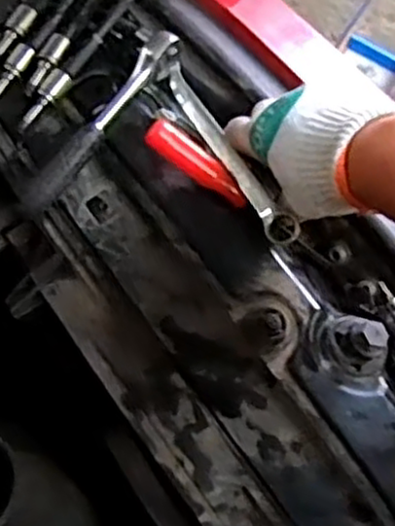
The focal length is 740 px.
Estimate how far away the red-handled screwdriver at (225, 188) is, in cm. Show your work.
Edges: (146, 131), (323, 305)
True span across the line of sight ≈ 19.2 cm
Span in the image = √((323 - 146)² + (305 - 131)²) = 248 px
Depth = focal length × true span / span in the image = 740 × 19.2 / 248 = 57.3 cm
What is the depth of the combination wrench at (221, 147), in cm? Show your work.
Edges: (167, 73), (291, 241)
True span across the line of sight ≈ 16.4 cm
Span in the image = √((291 - 167)² + (241 - 73)²) = 209 px
Depth = focal length × true span / span in the image = 740 × 16.4 / 209 = 58.1 cm
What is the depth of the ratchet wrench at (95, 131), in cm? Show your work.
Edges: (175, 35), (24, 212)
True span across the line of sight ≈ 18.3 cm
Span in the image = √((175 - 24)² + (212 - 35)²) = 233 px
Depth = focal length × true span / span in the image = 740 × 18.3 / 233 = 58.1 cm
